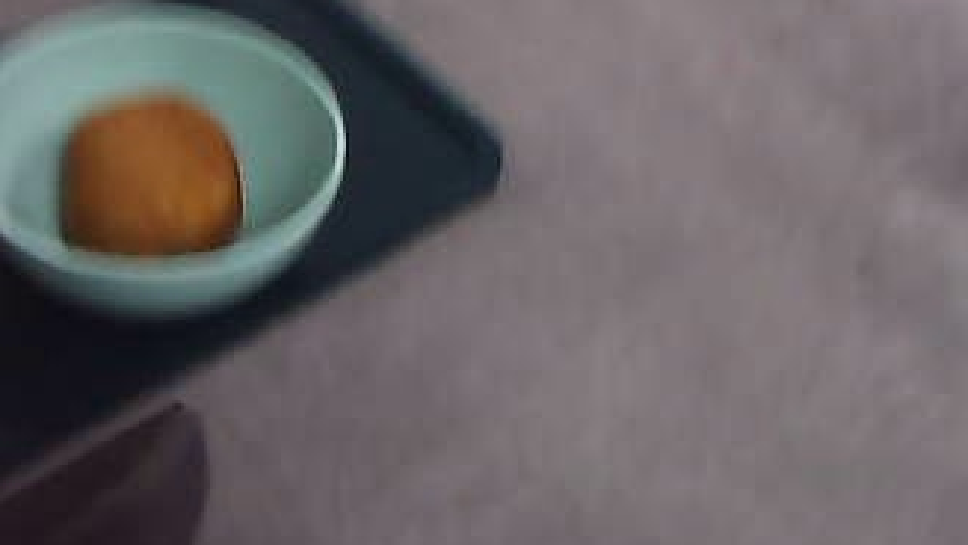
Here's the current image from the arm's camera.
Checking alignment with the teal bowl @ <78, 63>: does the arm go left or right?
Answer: Left
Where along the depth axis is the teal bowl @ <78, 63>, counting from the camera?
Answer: 18.9 inches
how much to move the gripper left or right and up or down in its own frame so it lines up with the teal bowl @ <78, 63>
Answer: 8.5 inches left / 3.2 inches down
